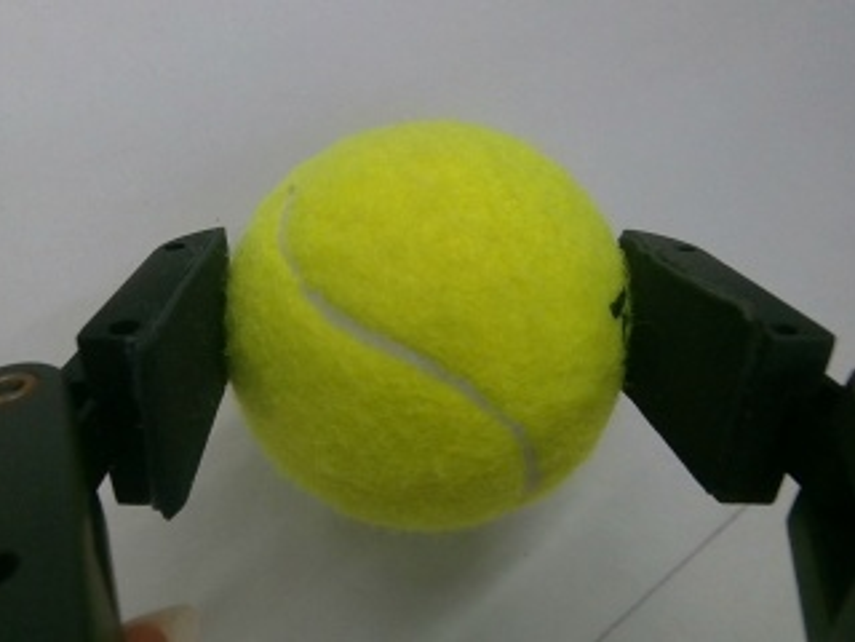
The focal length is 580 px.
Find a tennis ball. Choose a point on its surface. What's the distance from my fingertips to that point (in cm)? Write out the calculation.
Where the fingertips would meet: pixel (409, 296), depth ≈ 10.8 cm
Tennis ball: pixel (426, 322), depth ≈ 6.3 cm
Ahead = object depth - fingertip depth = 6.3 - 10.8 = -4.5 cm
Right of the fingertips ≈ 0.0 cm
Down from the fingertips ≈ 0.5 cm
Straight-line distance = √(ahead² + right² + down²) = √((-4.5)² + 0.0² + 0.5²) = 4.5 cm
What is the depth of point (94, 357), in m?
0.071
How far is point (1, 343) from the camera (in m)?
0.132
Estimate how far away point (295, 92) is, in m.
0.174
